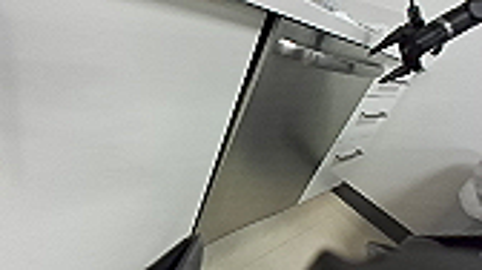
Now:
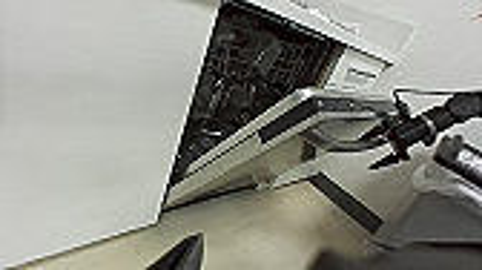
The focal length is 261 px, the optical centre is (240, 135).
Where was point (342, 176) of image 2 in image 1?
[368, 186]
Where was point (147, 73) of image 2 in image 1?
[182, 107]
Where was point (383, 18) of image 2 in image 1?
hidden
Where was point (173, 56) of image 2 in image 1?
[211, 86]
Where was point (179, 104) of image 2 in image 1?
[213, 136]
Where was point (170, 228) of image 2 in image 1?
hidden
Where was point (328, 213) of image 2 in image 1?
[356, 227]
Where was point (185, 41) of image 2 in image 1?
[224, 69]
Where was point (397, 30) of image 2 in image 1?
hidden
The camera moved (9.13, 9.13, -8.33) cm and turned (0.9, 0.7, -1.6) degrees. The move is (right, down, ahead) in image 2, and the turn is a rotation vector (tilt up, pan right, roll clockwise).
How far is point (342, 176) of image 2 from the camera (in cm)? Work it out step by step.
Same point in image 1: (368, 186)
Lens distortion: small
With the camera's turn undone = (368, 186) rotated by (-0.9, -0.7, 1.6) degrees = (363, 193)
Parallax in x = 363 - 342 = 21 px
Pixels from centre = 363 - 240 = 123 px
Depth = (focal length * move right - pixels from centre * move ahead) / parallax = (261 * 9.13 - 123 * (-8.33)) / 21 = (2382.93 - (-1024.59)) / 21 = 3407.52 / 21 = 162.3 cm
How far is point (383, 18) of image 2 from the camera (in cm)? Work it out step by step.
Same point in image 1: hidden, so can't triangulate
Estimated depth ≈ 135.8 cm
